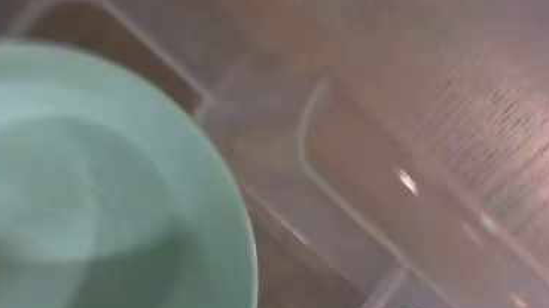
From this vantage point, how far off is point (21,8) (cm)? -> 16.4 cm
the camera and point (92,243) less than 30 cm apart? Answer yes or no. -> yes
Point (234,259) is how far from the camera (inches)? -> 5.3 in
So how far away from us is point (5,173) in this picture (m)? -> 0.141 m
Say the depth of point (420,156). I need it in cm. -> 20.6 cm
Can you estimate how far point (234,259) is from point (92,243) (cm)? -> 5.0 cm
